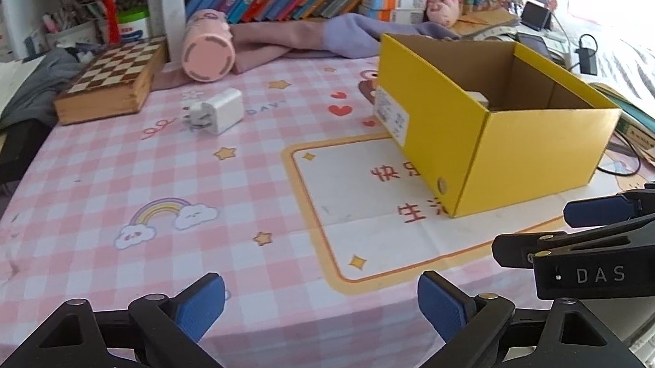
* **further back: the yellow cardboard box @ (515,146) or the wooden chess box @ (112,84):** wooden chess box
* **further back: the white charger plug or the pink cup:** pink cup
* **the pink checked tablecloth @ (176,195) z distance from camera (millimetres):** 353
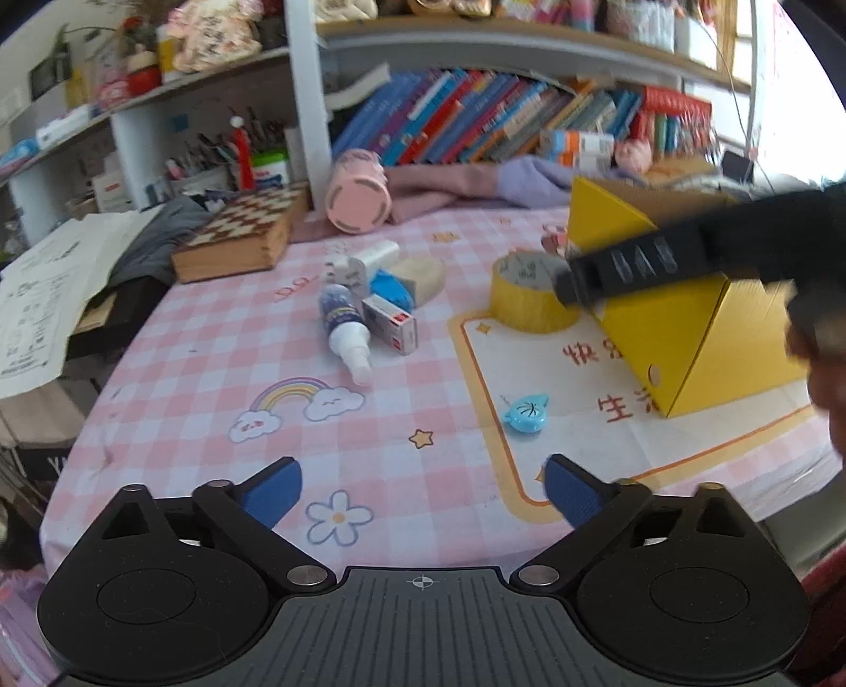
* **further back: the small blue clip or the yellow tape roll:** yellow tape roll
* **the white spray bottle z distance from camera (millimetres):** 306
